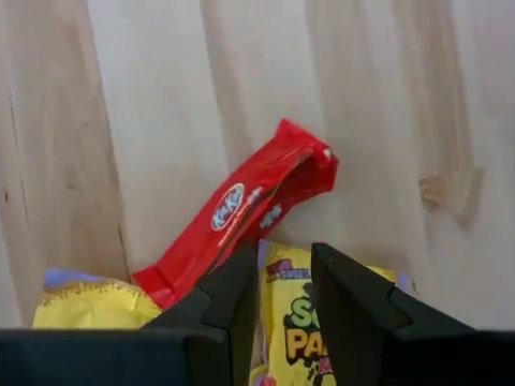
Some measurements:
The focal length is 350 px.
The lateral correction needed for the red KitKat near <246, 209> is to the left.
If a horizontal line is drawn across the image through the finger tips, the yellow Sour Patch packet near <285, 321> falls below it.
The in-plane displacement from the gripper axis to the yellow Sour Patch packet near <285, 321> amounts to 2 millimetres to the right and 36 millimetres down.
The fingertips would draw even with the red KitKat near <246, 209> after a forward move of 18 millimetres.
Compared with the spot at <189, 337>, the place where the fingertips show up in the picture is higher.
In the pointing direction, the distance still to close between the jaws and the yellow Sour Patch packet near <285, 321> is 13 millimetres.
